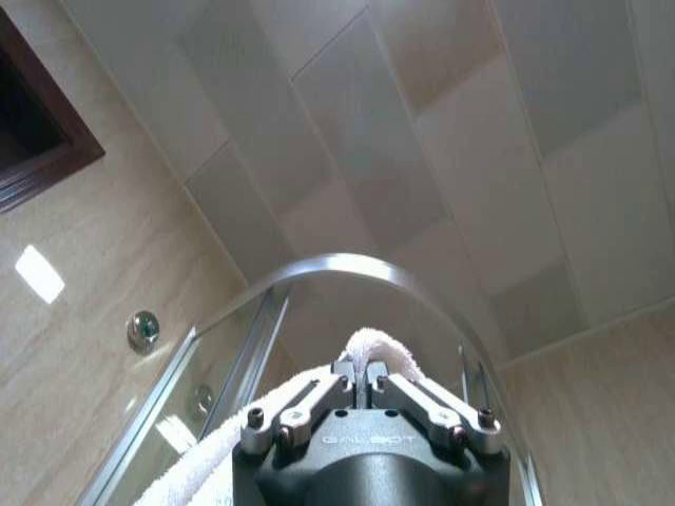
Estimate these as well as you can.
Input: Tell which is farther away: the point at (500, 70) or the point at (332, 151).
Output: The point at (332, 151).
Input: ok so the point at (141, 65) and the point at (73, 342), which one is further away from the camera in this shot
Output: The point at (141, 65) is further.
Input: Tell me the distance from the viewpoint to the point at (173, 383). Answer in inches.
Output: The point at (173, 383) sits about 41.7 inches away.
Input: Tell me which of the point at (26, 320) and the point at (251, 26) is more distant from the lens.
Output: Probably the point at (251, 26).
